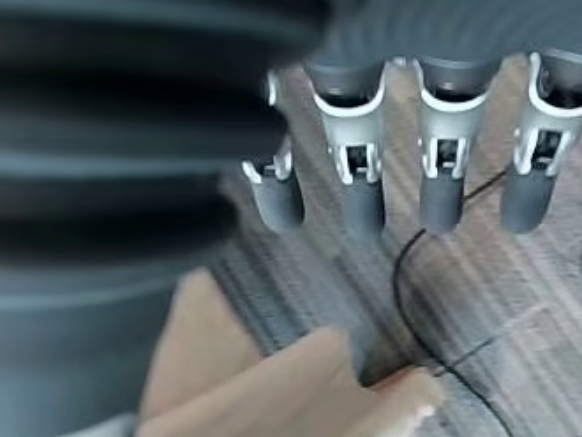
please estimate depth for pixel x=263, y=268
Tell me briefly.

I'd say 81.7 centimeters.

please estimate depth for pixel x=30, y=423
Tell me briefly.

I'd say 7.3 centimeters.

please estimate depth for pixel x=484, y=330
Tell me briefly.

I'd say 64.4 centimeters.

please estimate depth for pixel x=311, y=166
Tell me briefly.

I'd say 76.4 centimeters.

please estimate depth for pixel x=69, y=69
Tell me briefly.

I'd say 5.6 centimeters.

